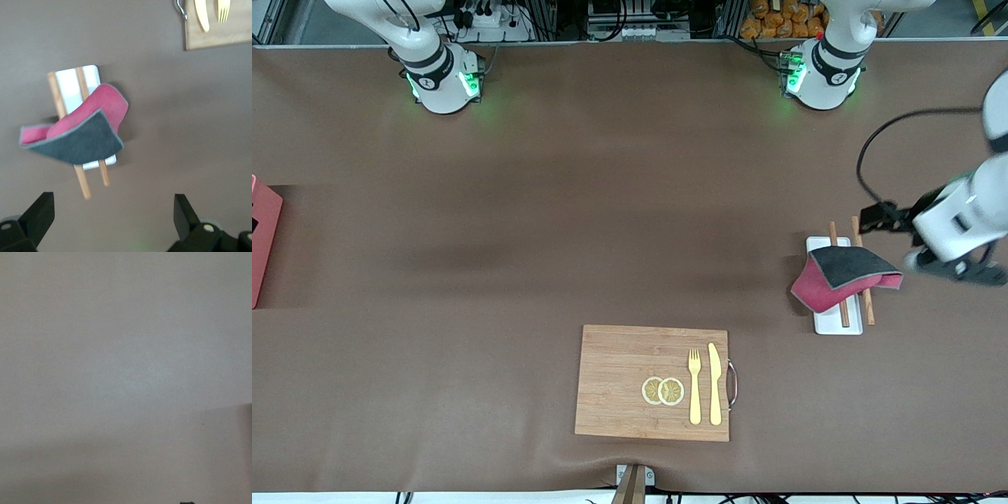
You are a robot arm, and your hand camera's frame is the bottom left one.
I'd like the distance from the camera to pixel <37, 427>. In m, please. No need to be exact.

0.58 m

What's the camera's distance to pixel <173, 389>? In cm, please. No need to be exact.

61 cm

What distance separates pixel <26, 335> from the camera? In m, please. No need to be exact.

0.60 m

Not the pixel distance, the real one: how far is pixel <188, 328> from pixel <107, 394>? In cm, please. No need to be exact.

21 cm

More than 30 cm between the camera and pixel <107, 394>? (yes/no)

yes

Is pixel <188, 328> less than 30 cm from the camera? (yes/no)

no

